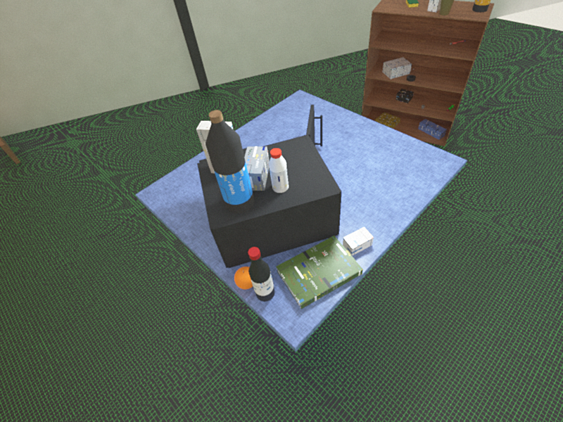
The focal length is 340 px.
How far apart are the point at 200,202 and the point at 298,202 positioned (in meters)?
0.499

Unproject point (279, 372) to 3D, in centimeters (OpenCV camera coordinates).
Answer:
(-1.3, 83.0, 172.9)

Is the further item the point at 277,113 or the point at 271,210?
the point at 277,113

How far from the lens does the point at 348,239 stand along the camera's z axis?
110.1cm

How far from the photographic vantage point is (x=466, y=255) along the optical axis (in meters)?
2.062

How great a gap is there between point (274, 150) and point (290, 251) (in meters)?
0.370

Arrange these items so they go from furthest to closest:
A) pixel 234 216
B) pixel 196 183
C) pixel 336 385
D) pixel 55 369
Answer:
pixel 55 369 → pixel 336 385 → pixel 196 183 → pixel 234 216

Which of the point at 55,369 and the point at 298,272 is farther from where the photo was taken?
the point at 55,369

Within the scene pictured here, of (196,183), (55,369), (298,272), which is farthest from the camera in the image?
(55,369)

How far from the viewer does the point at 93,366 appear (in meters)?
1.838

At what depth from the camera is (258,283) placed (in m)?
0.946

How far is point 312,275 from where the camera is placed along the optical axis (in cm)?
104.6

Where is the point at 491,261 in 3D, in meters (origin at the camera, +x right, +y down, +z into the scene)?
(1.260, 0.306, 2.019)

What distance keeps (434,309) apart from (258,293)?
50.94 inches

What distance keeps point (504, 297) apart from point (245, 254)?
1.602 metres

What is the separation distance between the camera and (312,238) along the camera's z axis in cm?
114.0

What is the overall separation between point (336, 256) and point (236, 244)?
323mm

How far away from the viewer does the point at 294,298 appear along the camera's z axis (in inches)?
40.59

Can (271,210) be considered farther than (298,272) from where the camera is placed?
No

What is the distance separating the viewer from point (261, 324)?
1901 mm

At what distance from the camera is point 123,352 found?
1.873 m

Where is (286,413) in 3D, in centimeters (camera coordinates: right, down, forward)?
(2.5, 96.8, 160.5)

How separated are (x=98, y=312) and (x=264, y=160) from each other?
166.0 centimetres
